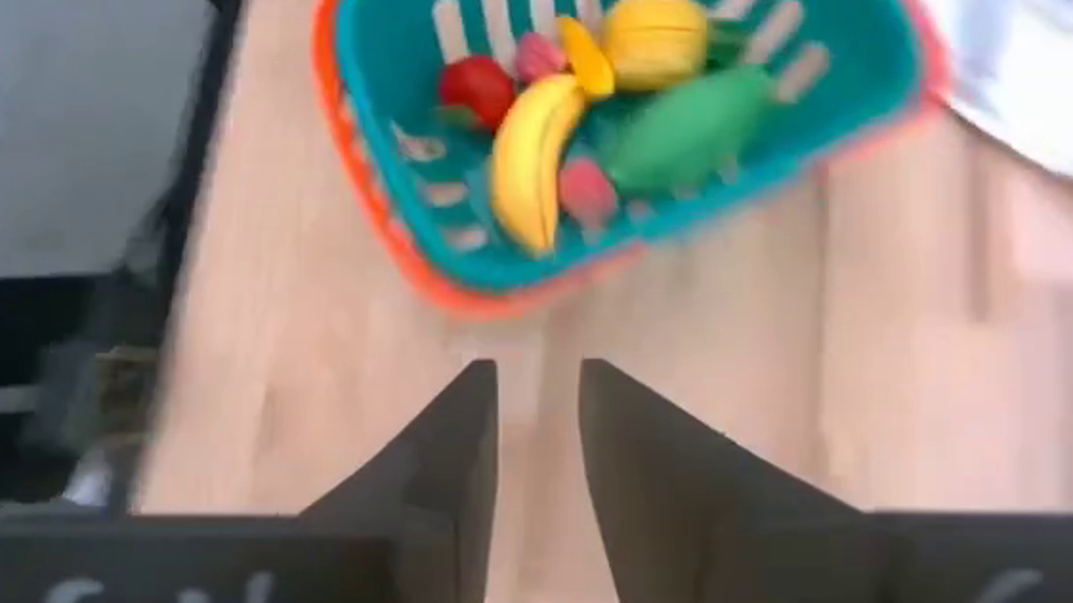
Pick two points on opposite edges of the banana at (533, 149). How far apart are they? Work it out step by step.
True span ≈ 8.7 cm
Edges: (514, 239), (551, 73)
Apparent span = √((551 − 514)² + (239 − 73)²) = 170 px
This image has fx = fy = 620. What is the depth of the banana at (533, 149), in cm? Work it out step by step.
Distance from the camera = focal length × true span / apparent span = 620 × 8.7 / 170 = 31.7 cm
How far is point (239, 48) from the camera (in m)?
0.359
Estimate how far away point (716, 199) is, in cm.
22.2
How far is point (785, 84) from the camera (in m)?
0.314
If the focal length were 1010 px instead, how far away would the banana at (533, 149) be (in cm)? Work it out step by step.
Distance from the camera = focal length × true span / apparent span = 1010 × 8.7 / 170 = 51.7 cm
